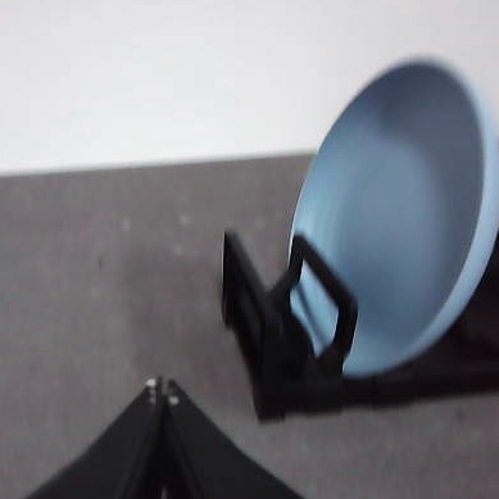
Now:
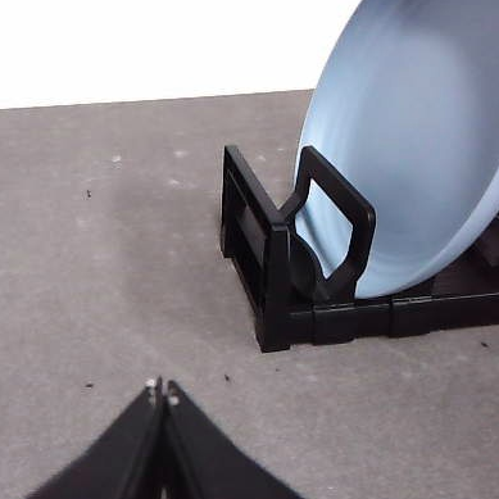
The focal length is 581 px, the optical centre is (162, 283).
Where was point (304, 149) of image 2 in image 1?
[296, 236]
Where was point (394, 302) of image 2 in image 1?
[378, 377]
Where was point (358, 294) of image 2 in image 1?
[345, 373]
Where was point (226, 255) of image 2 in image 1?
[227, 327]
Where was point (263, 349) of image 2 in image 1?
[261, 418]
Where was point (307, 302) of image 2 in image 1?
[299, 376]
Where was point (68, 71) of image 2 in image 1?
[80, 139]
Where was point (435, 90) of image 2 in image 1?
[410, 189]
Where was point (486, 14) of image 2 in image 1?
[451, 130]
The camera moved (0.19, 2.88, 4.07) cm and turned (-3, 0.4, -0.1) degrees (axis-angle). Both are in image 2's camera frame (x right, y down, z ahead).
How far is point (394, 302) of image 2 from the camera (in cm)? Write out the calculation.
In image 1: (378, 377)
Lens distortion: small
Without the rotation = (378, 377) rotated by (3, -0.4, 0.1) degrees = (372, 346)
Disparity in y = 346 - 302 = 44 px
Pixels from centre = 346 - 283 = 63 px
Depth = (focal length × move down - pixels from centre × move ahead) / disparity = (581 × 2.88 - 63 × 4.07) / 44 = (1673.28 - 256.41) / 44 = 1416.87 / 44 = 32.2 cm
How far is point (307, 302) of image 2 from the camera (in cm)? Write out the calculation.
In image 1: (299, 376)
Lens distortion: small
Without the rotation = (299, 376) rotated by (3, -0.4, 0.1) degrees = (294, 345)
Disparity in y = 345 - 302 = 43 px
Pixels from centre = 345 - 283 = 62 px
Depth = (focal length × move down - pixels from centre × move ahead) / disparity = (581 × 2.88 - 62 × 4.07) / 43 = (1673.28 - 252.34) / 43 = 1420.94 / 43 = 33.0 cm
